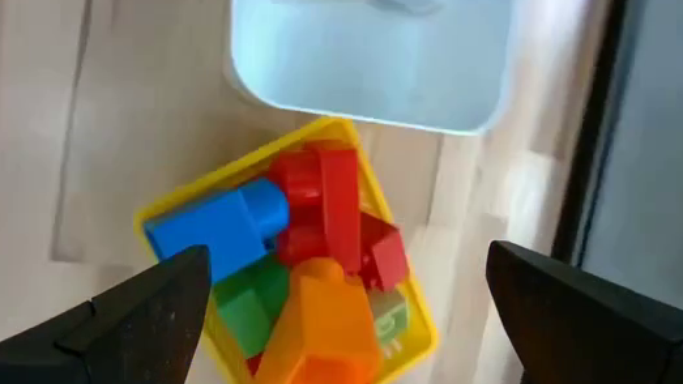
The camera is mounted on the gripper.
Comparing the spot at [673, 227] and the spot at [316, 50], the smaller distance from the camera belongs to the spot at [316, 50].
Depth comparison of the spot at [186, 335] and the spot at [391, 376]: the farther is the spot at [391, 376].
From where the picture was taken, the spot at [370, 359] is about 15.5cm away.
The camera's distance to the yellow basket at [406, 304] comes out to 24.8cm.
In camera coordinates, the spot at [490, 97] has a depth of 22.2cm.
